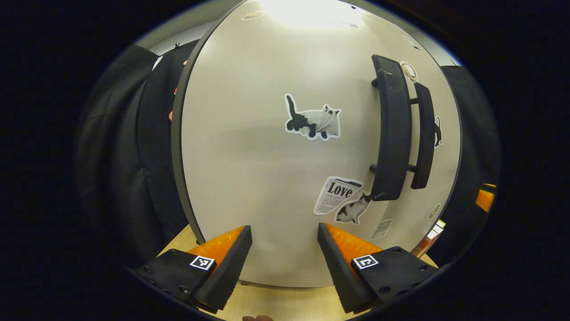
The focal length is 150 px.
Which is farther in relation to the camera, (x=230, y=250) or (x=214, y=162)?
(x=214, y=162)

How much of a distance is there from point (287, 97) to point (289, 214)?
131 mm

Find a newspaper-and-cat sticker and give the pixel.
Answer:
[341,205]

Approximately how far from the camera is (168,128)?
0.580 meters

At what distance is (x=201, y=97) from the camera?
0.117 metres

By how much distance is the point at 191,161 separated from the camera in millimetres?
134

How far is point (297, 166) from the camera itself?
0.426 ft

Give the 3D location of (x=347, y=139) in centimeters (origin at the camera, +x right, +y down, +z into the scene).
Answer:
(5.8, -2.4, 12.1)

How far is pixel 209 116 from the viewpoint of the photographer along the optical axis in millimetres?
122

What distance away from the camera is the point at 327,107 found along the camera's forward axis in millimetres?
114

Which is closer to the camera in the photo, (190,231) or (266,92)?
(266,92)

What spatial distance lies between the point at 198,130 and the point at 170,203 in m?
0.916

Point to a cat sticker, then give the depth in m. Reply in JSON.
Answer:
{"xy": [312, 122], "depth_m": 0.119}

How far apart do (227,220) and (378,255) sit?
0.523 feet

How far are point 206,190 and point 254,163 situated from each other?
0.070 meters

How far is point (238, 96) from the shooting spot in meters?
0.116

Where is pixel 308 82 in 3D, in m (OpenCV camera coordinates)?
(0.022, -0.083, 0.110)

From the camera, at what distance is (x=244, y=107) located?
119mm

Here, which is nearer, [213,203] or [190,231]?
[213,203]
